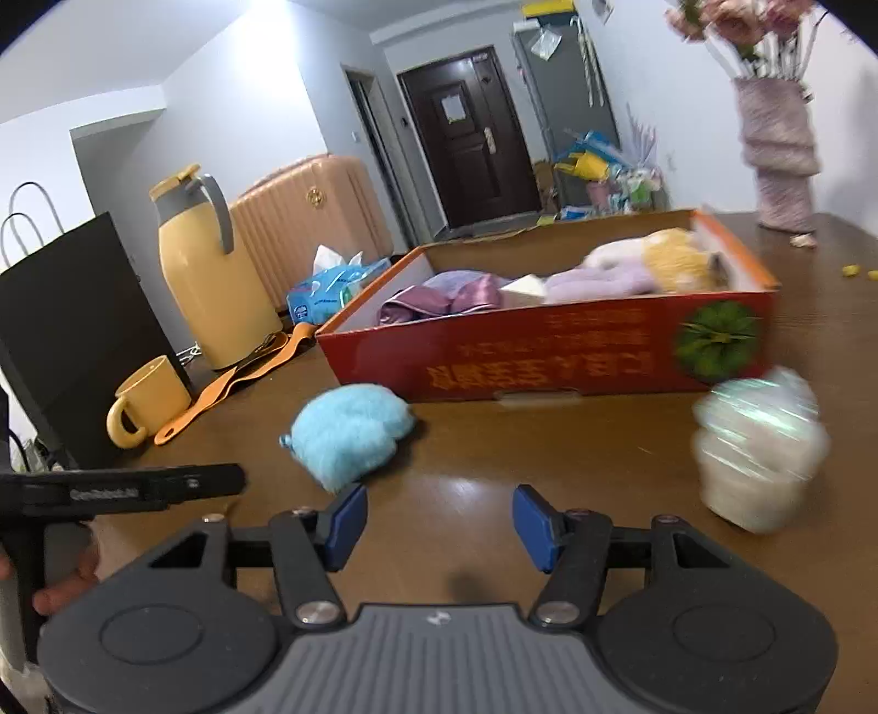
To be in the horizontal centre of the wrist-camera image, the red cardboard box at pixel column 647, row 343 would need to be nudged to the left.
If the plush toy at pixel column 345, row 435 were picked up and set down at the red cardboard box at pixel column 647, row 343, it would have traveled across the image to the right.
